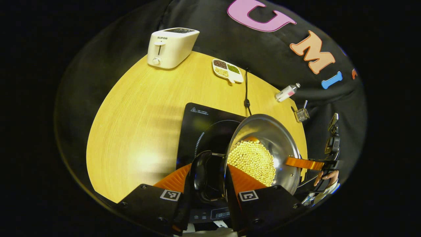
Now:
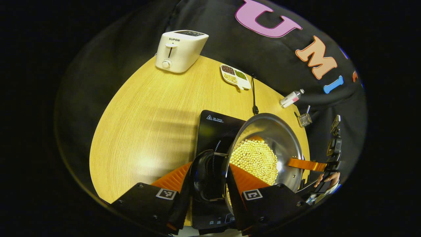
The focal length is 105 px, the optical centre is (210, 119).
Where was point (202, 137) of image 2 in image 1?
[185, 130]
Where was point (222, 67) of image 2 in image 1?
[214, 61]
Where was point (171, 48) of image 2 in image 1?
[160, 46]
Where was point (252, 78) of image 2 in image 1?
[246, 72]
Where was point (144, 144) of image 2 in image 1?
[134, 136]
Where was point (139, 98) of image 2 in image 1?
[130, 94]
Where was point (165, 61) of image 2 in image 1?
[156, 58]
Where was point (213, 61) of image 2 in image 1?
[205, 56]
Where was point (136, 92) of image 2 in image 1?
[129, 88]
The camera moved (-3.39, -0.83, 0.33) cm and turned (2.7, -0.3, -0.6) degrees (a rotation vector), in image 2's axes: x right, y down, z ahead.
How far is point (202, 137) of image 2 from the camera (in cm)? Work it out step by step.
In image 1: (185, 130)
Lens distortion: small
Corrected for the turn = (185, 130) rotated by (-2.7, 0.3, 0.6) degrees = (185, 135)
Disparity in x = 185 - 202 = -17 px
Pixels from centre = 185 - 210 = -25 px
Depth = (focal length · move right - pixels from centre · move ahead) / disparity = (105 · (-3.39) - (-25) · 0.33) / (-17) = (-355.95 - (-8.25)) / (-17) = -347.7 / (-17) = 20.5 cm
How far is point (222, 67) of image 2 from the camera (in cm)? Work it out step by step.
In image 1: (214, 61)
Lens distortion: too large to triangulate
Estimated depth ≈ 45.9 cm
